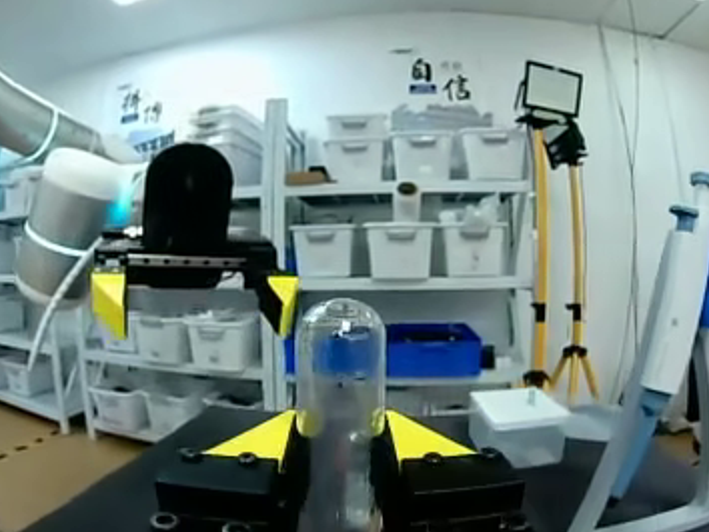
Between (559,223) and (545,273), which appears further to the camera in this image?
(559,223)

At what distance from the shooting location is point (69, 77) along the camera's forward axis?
2.696 meters

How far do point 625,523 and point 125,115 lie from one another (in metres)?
3.277

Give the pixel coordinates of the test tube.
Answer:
(339, 357)

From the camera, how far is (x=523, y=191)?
1720 millimetres

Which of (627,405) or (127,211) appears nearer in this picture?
(627,405)

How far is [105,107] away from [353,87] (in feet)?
6.195

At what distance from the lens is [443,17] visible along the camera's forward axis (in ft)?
7.617

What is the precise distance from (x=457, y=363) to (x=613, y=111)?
74.90 inches

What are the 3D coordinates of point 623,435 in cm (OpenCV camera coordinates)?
(19.7, 12.3, 24.5)

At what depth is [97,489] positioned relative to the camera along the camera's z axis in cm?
35.5

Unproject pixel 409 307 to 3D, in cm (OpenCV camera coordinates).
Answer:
(30.7, 22.8, 234.2)

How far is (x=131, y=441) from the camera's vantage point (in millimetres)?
2039

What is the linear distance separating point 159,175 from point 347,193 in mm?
1594

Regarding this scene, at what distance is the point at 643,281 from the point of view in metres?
2.143

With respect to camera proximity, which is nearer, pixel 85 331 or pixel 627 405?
pixel 627 405

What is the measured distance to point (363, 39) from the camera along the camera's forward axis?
238.4 centimetres

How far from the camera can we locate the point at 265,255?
0.306 meters
